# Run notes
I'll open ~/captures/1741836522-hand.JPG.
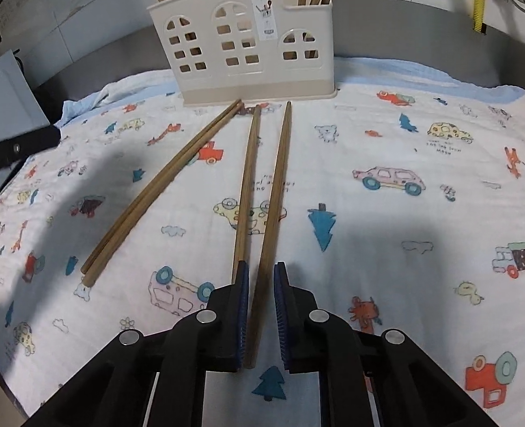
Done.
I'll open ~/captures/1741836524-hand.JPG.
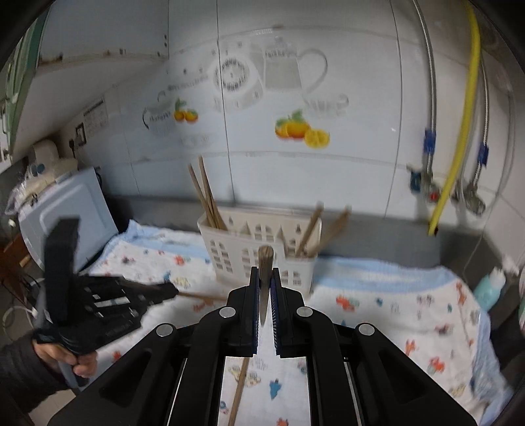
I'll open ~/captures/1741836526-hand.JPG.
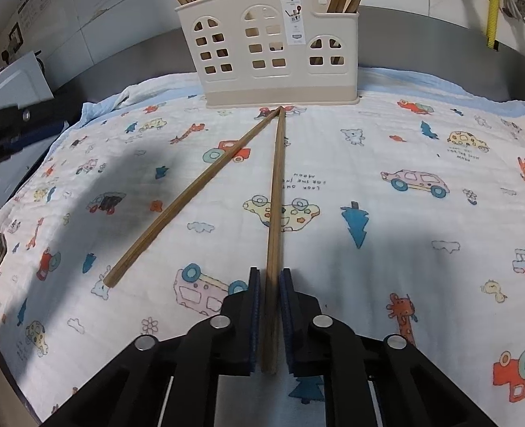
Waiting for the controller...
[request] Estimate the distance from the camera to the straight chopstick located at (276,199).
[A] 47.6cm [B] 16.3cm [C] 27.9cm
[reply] [B]
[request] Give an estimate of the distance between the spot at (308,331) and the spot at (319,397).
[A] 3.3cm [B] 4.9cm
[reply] [B]
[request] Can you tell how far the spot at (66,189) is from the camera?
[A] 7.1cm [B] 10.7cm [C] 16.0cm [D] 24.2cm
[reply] [D]
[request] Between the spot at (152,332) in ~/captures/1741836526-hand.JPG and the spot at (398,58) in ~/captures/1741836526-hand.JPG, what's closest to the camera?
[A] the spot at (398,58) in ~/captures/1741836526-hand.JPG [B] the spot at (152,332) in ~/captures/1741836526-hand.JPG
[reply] [B]
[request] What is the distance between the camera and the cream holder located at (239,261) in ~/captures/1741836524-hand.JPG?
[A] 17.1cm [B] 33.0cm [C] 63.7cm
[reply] [B]
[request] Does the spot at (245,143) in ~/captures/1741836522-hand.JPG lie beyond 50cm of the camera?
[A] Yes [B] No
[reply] [B]
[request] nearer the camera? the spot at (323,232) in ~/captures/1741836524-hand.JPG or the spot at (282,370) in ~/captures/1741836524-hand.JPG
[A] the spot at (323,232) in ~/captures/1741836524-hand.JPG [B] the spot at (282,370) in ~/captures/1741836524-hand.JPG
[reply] [B]
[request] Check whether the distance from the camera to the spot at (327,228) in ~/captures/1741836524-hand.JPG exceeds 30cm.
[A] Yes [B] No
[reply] [A]
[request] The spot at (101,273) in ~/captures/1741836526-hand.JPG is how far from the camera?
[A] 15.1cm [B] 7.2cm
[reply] [A]
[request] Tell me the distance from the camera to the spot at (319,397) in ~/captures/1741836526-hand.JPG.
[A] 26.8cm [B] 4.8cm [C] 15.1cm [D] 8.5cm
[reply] [D]
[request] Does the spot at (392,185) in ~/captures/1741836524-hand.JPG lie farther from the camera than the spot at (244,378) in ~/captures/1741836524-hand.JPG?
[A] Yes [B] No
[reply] [A]
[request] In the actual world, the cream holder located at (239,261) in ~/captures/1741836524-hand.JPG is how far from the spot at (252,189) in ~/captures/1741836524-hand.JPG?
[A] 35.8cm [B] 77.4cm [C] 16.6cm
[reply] [C]
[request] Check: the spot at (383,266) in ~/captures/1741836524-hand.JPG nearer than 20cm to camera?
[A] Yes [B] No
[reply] [B]
